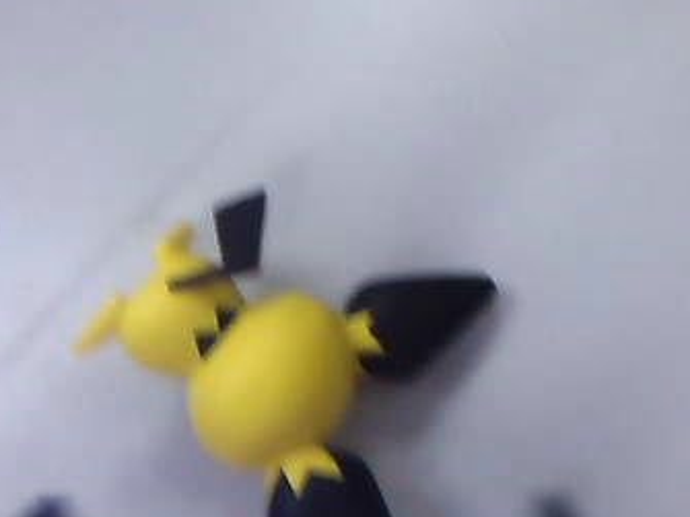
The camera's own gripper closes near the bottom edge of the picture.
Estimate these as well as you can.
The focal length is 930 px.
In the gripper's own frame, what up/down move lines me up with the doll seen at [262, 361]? 3.8 cm down
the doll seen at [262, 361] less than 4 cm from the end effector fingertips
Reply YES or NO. NO
